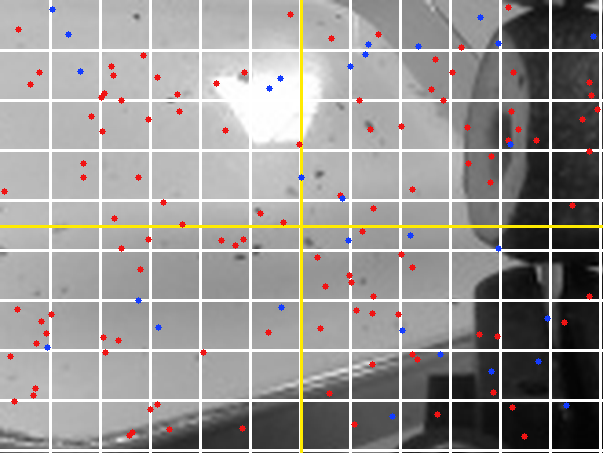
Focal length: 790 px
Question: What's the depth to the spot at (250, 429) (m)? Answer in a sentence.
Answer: The camera is separated from the spot at (250, 429) by 0.145 m.

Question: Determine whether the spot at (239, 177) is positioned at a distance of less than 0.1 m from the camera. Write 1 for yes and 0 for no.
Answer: 0

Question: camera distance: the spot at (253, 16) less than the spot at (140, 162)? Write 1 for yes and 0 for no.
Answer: 0

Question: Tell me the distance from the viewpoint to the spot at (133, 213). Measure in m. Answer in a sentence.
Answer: From the viewpoint of this photo, the spot at (133, 213) is 0.173 m away.

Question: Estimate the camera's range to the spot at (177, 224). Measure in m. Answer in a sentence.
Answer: The spot at (177, 224) appears at a camera distance of 0.173 m.

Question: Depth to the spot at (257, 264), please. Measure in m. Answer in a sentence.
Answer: The estimated depth of the spot at (257, 264) from the camera is 0.170 m.

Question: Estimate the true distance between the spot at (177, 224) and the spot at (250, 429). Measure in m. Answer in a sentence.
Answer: The 3D distance between the spot at (177, 224) and the spot at (250, 429) comes to 0.049 m.

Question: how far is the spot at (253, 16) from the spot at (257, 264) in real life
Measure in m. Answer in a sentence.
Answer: The segment joining the spot at (257, 264) and the spot at (253, 16) has a length of 0.096 m.

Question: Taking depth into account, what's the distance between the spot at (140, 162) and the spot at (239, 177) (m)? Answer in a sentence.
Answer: The distance from the spot at (140, 162) to the spot at (239, 177) is 0.021 m.

